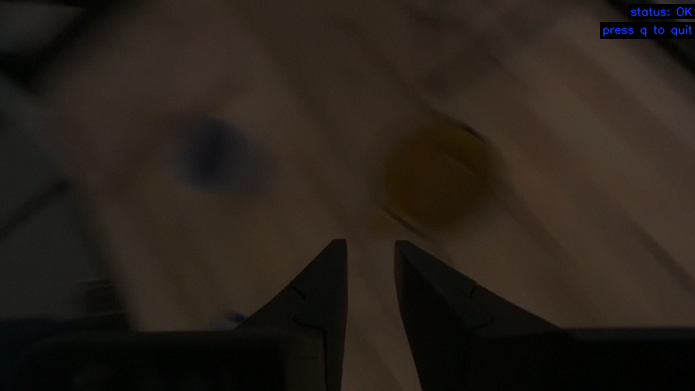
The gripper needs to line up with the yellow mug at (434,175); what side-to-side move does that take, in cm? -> Maybe 9.3 centimetres right.
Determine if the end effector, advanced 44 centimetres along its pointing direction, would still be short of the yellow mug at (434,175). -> No.
